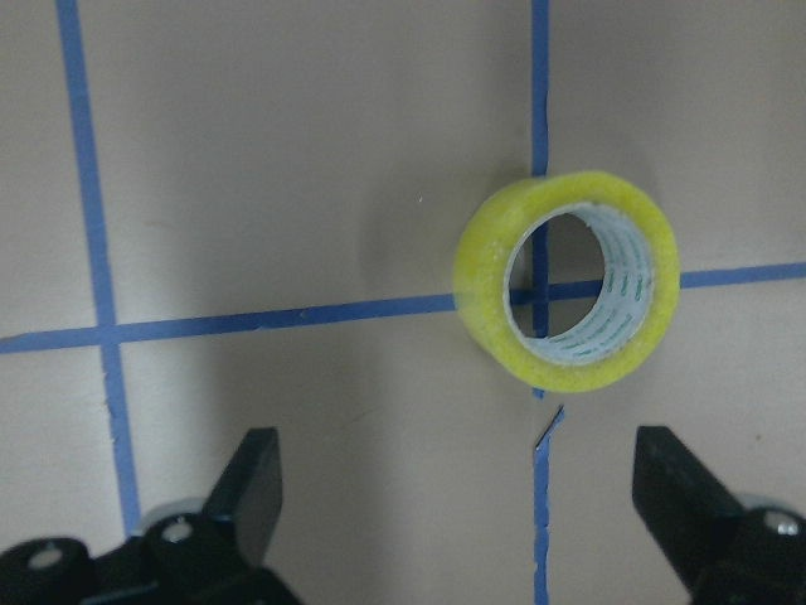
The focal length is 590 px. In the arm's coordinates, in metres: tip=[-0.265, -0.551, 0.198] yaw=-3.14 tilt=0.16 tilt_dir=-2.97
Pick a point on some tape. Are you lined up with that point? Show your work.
Tape: at (627, 320)
Where the gripper would land: (390, 313)
Gap right in the image ≈ 0.125 m
Gap up in the image ≈ -0.002 m
Image right, in the arm's axes = (cos(yaw), sin(yaw)) = (cos(-3.14), sin(-3.14)) = (-1.000, -0.002)
Image up, in the arm's axes = (-sin(yaw), cos(yaw)) = (0.002, -1.000)
Move = gap right × image right + gap up × image up = 0.125 × (-1.000, -0.002) + (-0.002) × (0.002, -1.000) = (-0.125, 0.002) m
Target = tip + move = (-0.265, -0.551) + (-0.125, 0.002) = (-0.390, -0.549) m
Length of the move = √((-0.125)² + 0.002²) = 0.125 m
Lined up (within 0.02 m)? 0.125 ≥ 0.02, so no
